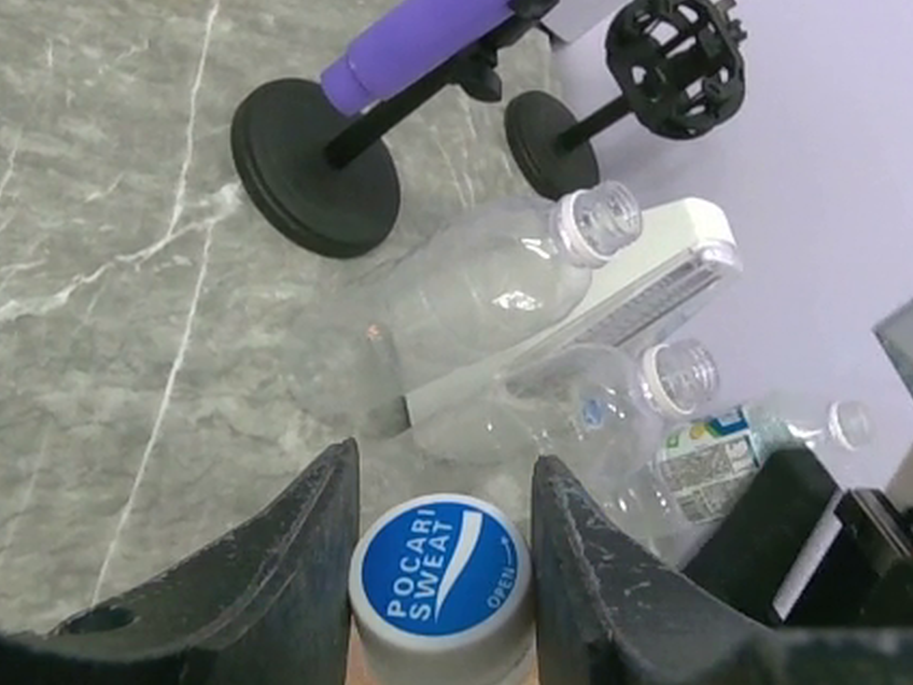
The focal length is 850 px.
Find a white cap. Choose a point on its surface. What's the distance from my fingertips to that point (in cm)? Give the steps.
Where the fingertips would meet: pixel (452, 472), depth ≈ 14.9 cm
White cap: pixel (442, 565), depth ≈ 13.1 cm
Forward = object depth - fingertip depth = 13.1 - 14.9 = -1.8 cm
Right of the fingertips ≈ -0.1 cm
Down from the fingertips ≈ 1.2 cm
Total distance = sqrt(forward^2 + right^2 + down^2) = sqrt((-1.8)^2 + (-0.1)^2 + 1.2^2) = 2.2 cm
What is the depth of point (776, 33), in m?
0.684
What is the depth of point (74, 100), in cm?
41.1
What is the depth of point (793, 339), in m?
0.656
